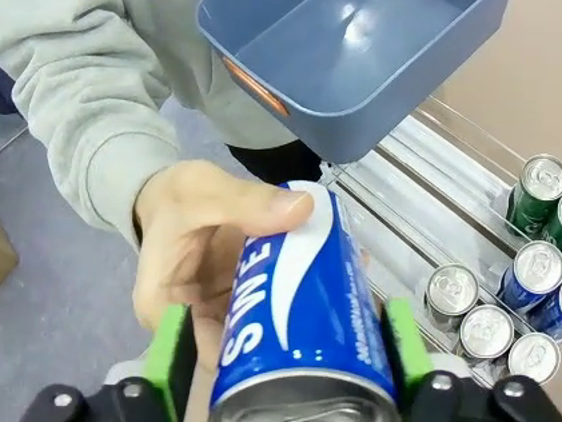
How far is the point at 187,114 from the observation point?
6.384 feet

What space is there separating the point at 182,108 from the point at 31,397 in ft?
4.408

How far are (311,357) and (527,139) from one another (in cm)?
60.7

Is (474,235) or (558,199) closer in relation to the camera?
(558,199)

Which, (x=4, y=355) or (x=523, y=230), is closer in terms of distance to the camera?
(x=523, y=230)

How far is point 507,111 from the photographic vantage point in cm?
62.2

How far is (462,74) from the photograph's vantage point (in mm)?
662

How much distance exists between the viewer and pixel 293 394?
0.107m

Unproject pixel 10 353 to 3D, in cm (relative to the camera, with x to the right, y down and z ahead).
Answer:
(-111.1, 60.5, 170.6)

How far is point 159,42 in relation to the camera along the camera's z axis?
19.63 inches

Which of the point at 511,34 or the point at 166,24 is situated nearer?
the point at 166,24

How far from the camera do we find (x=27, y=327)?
1.736 meters

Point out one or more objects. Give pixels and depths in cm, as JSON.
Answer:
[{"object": "handed-over can", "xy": [299, 343], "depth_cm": 11.2}]

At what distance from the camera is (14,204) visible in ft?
6.648

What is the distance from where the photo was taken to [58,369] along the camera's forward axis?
64.27 inches

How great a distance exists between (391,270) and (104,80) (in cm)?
40.1

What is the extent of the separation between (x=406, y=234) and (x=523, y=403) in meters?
0.515

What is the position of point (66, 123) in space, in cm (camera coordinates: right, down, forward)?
(-15.8, -6.2, 32.5)
